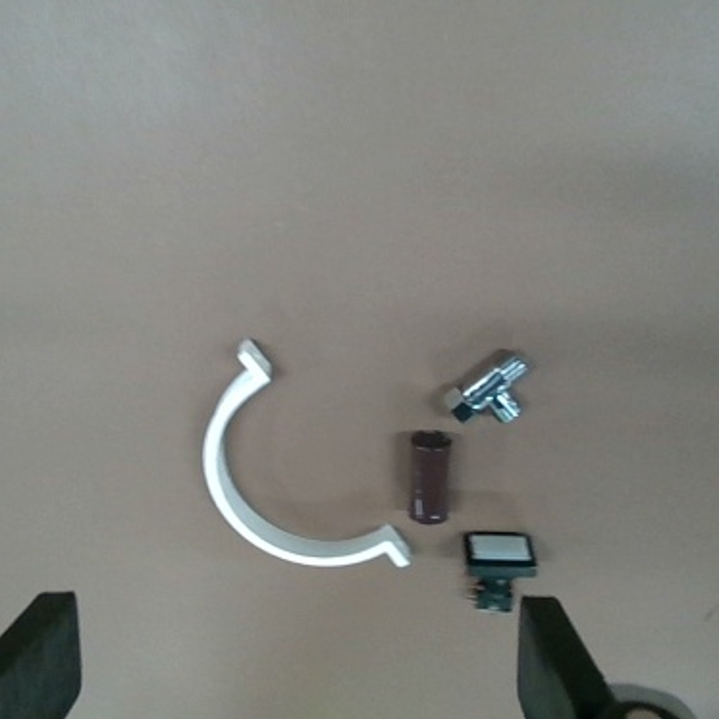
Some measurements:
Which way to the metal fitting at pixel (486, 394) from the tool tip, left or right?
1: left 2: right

2

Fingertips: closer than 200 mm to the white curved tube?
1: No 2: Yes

1

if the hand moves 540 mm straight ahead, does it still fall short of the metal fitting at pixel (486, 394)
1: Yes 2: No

2

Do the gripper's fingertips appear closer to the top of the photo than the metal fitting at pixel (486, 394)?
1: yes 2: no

2

